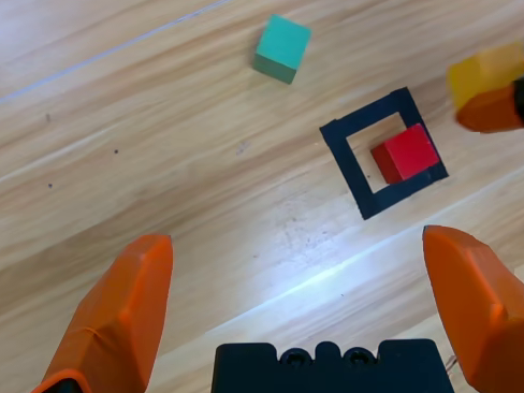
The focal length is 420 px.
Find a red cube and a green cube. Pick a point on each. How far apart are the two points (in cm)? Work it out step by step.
Red cube: pixel (404, 156), depth ~ 38.8 cm
Green cube: pixel (285, 40), depth ~ 37.8 cm
Difference across the image ~ 15.0 cm
Depth difference = 38.8 - 37.8 = 1.0 cm
Straight-line distance = sqrt(difference across the image**2 + depth difference**2) = sqrt(15.0**2 + 1.0**2) = 15.0 cm
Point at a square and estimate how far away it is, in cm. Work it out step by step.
Location: (398, 102)
Edges: (363, 107), (407, 196)
Size in pixels = sqrt((407 - 363)**2 + (196 - 107)**2) = 99 px
True size ~ 10.1 cm
Depth = focal length * true size / size in pixels = 420 * 10.1 / 99 = 42.8 cm
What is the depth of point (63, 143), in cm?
39.7
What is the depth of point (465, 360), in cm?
10.9
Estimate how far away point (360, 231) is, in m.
0.424
